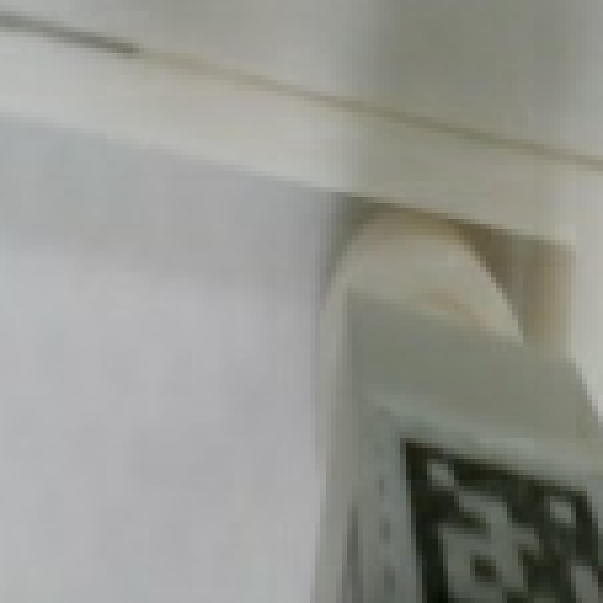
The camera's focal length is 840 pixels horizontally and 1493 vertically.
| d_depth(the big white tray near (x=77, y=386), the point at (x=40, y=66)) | 3.0 cm |
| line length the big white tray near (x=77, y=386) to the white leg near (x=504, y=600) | 9.7 cm |
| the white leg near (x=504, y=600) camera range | 7.2 cm |
